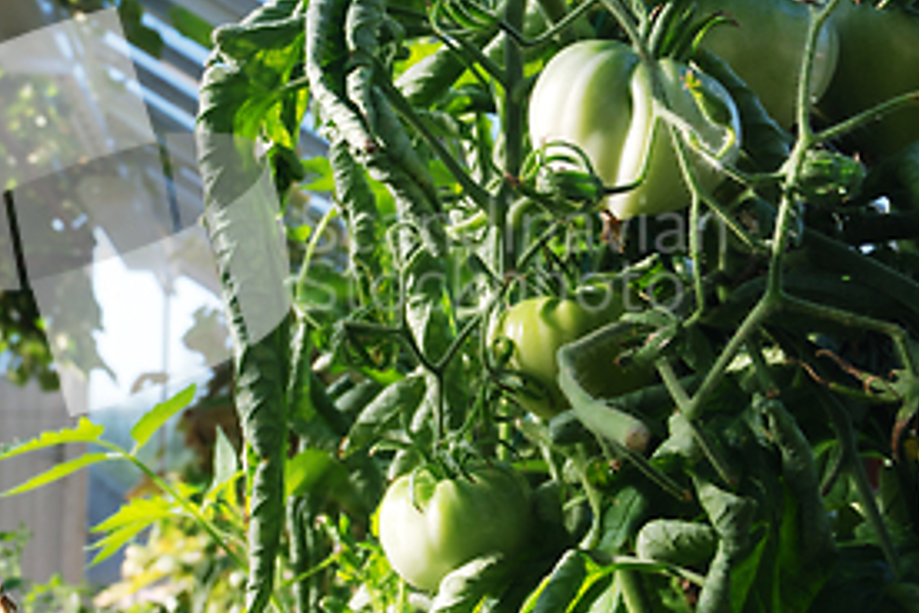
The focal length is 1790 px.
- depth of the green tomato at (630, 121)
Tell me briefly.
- About 65.2 cm.
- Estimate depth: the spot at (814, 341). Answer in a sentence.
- The camera is 65.6 cm from the spot at (814, 341).
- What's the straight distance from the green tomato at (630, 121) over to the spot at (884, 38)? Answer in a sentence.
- My estimate is 11.0 cm.
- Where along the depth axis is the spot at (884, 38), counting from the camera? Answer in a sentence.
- Its depth is about 68.0 cm.
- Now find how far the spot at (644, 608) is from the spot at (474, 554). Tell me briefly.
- Looks like 6.7 cm.
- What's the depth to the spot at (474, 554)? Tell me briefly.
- 67.8 cm or so.
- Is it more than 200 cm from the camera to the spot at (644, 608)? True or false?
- false
